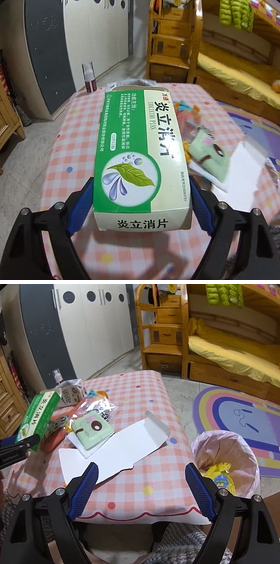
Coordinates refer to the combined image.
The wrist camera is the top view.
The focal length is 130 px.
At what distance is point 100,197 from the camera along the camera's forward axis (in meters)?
0.095

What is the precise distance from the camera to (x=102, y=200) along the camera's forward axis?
0.308 ft

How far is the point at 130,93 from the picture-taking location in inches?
5.88

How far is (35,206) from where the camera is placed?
477 millimetres

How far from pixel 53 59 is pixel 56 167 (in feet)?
3.230

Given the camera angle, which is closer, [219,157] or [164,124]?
[164,124]

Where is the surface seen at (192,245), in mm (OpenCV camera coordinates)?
(65, 128, 115)

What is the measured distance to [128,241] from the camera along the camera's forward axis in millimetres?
123

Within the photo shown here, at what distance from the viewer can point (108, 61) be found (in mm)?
1527

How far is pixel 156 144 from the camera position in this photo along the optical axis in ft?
0.380

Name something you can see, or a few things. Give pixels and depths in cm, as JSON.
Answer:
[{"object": "spray bottle", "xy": [89, 77], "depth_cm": 32.9}]

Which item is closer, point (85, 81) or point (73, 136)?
point (73, 136)

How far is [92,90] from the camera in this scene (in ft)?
1.178

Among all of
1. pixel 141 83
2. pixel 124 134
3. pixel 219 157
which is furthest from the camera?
pixel 141 83

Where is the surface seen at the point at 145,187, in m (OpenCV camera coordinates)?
(0.004, 0.037, 0.097)

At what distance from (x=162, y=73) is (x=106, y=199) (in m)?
1.456

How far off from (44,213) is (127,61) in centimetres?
244.3

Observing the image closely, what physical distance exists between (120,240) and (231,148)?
25.0 cm
